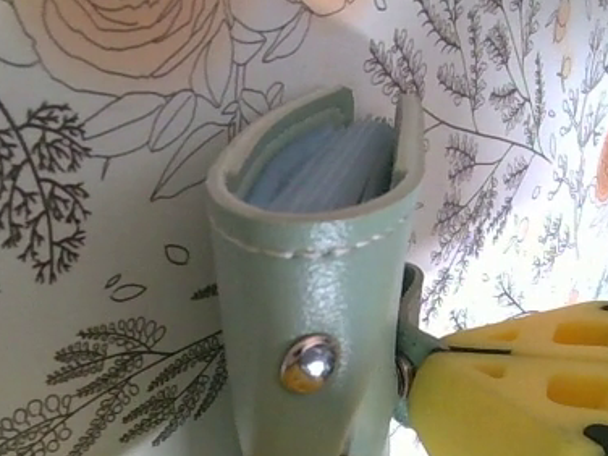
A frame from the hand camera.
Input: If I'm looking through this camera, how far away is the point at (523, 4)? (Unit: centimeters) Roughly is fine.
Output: ~18 cm
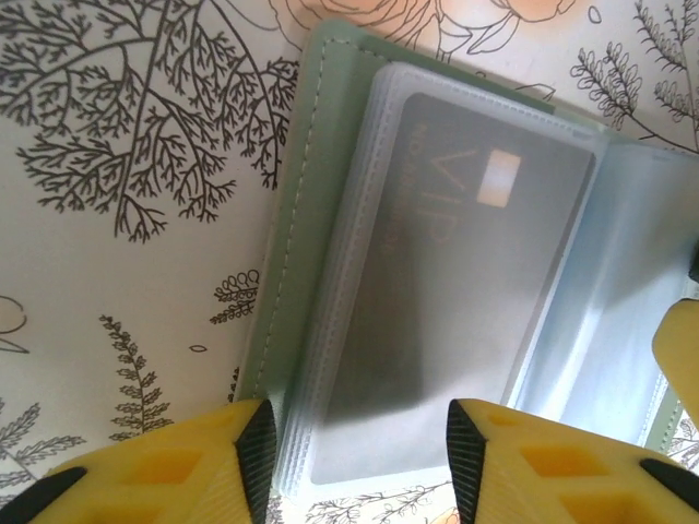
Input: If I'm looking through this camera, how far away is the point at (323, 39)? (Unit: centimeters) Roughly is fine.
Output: ~8 cm
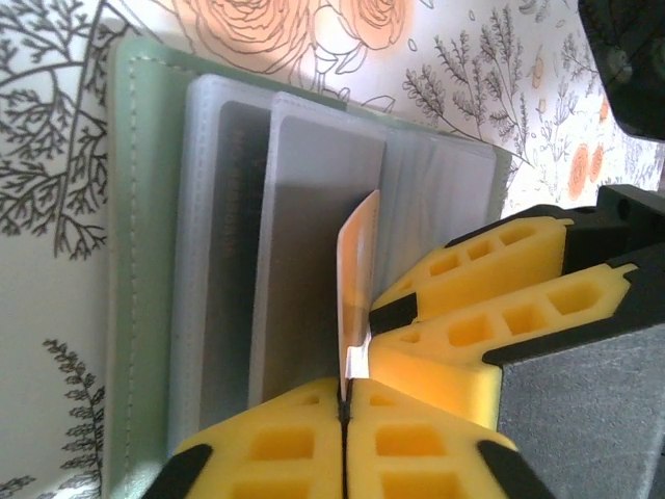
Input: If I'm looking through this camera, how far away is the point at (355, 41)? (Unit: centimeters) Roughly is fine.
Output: ~11 cm
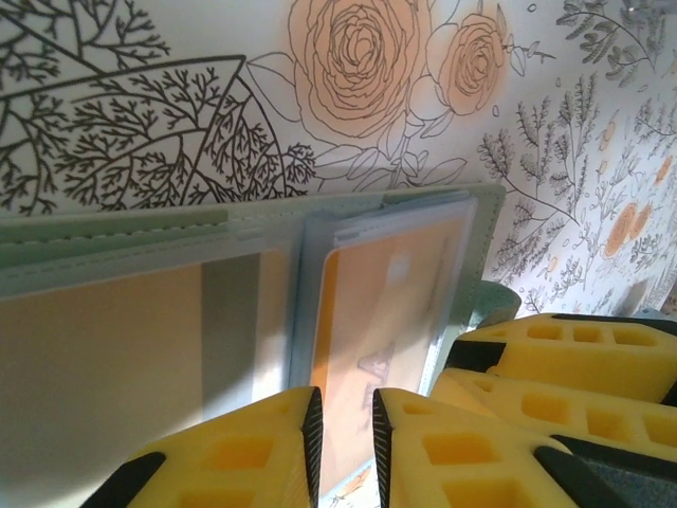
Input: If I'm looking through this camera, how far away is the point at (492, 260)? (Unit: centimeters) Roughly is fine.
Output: ~17 cm
